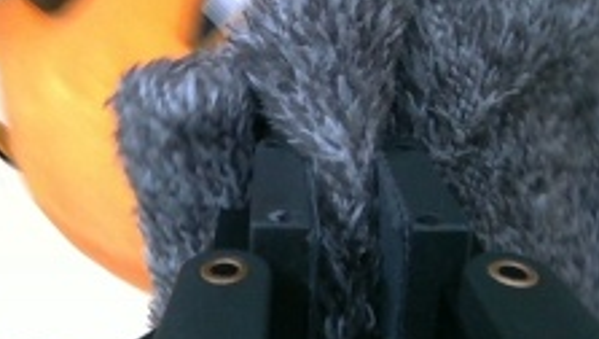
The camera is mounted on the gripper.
### depth check: the surface at column 261, row 205 beyond the surface at column 4, row 60? Return a boolean.
False

### Tell me how far into the scene the surface at column 200, row 28 sits, measured from the camera. [centimetres]
Looks like 13.2 cm.

### how much deeper in the frame is the surface at column 100, row 329 than the surface at column 151, row 130
[centimetres]
Just about 10.2 cm.

### How far back from the lens is the surface at column 138, row 313 (centimetres)?
Around 19.1 cm.

### how far away is the surface at column 63, row 22 from the camera in this shot
[centimetres]
Depth: 14.1 cm.

### Now find how far the surface at column 4, row 60 is from the surface at column 261, row 205. [centimetres]
Just about 10.4 cm.

